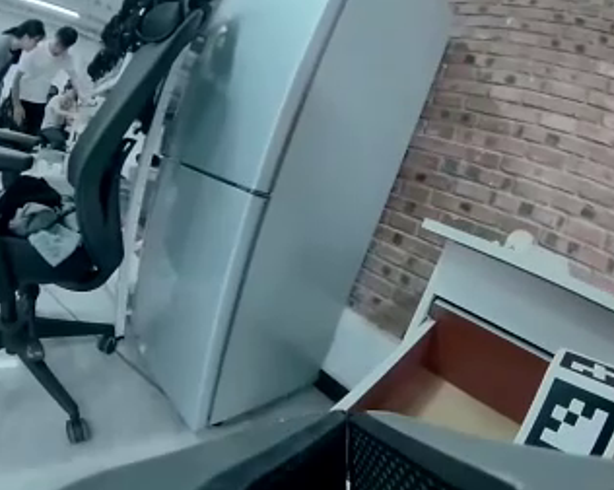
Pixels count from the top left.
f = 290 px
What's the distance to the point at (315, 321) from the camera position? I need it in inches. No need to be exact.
Roughly 36 inches from the viewpoint.

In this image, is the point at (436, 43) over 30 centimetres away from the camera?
yes

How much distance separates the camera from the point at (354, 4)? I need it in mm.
544 millimetres or so.

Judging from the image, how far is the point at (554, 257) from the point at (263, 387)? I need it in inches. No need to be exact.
They're about 35 inches apart.

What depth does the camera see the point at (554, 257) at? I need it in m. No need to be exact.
I'd estimate 0.59 metres.

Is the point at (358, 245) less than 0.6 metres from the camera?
no

